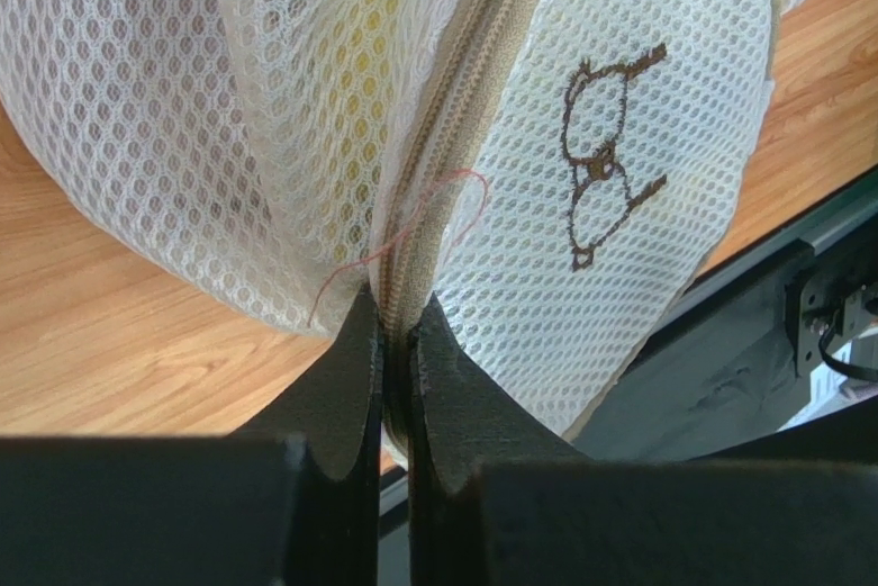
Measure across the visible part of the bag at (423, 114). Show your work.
Real span ≈ 19.1 cm
Endpoints: (9, 114), (762, 114)
Apparent span = 762 - 9 = 753 px
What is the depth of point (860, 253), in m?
0.429
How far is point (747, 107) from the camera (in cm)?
19.7
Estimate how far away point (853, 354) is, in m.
0.470
